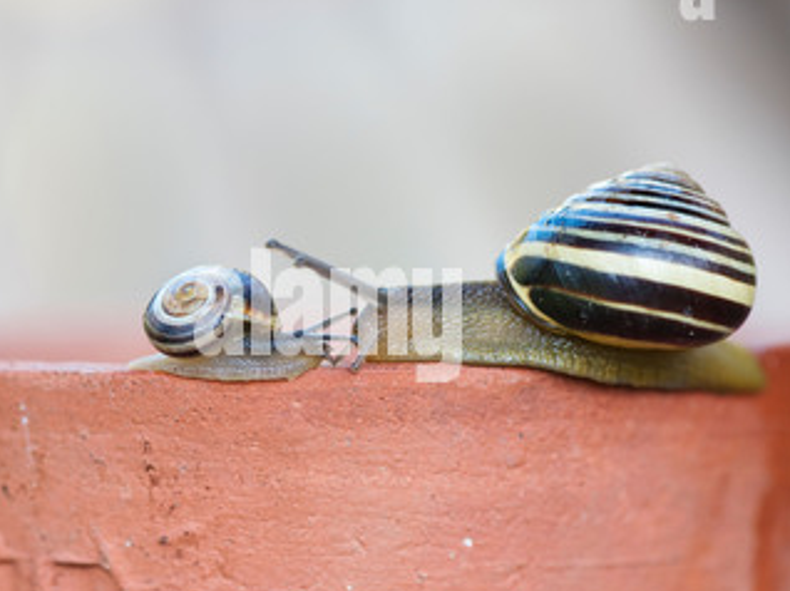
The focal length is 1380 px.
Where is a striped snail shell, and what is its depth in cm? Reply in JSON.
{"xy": [634, 264], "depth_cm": 11.2}
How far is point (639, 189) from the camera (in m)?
0.115
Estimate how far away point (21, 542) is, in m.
0.118
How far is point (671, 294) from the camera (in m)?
0.112
